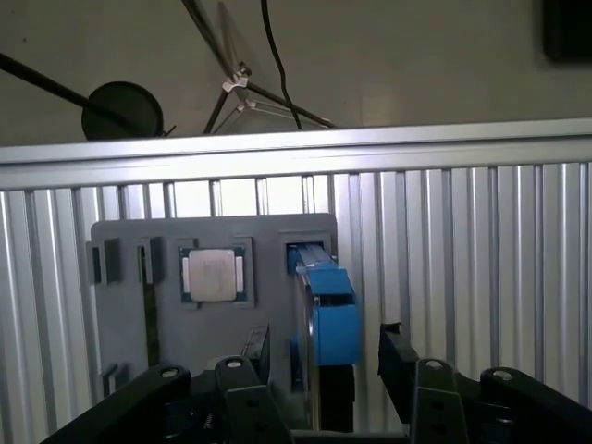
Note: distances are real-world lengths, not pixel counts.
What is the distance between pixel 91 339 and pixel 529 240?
39.6 centimetres

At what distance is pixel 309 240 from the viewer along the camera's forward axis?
0.293 meters

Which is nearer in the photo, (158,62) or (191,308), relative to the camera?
(191,308)

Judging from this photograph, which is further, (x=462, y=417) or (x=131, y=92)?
(x=131, y=92)

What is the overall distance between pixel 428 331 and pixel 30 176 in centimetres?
37.1

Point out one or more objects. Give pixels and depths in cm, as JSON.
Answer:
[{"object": "blue bracket", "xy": [332, 315], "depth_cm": 15.5}, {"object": "tripod", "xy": [236, 83], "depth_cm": 77.5}, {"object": "small square chip", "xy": [211, 276], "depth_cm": 29.3}]

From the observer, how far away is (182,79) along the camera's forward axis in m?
1.121

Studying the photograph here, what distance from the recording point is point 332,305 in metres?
0.157

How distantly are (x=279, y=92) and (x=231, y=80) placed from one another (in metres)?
0.370

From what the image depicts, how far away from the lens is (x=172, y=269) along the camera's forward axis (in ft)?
0.997

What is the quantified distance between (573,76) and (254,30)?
1.008 metres

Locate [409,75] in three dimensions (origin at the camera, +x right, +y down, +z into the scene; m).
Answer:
(0.349, -0.465, 1.126)

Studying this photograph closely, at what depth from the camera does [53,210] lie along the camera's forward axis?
12.18 inches

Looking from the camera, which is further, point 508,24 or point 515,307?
point 508,24

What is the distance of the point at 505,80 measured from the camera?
1.131 m

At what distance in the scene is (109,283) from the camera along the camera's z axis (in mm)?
287

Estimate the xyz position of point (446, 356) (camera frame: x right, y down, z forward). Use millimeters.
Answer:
(132, 118, 320)

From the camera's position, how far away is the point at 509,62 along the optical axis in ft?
3.700
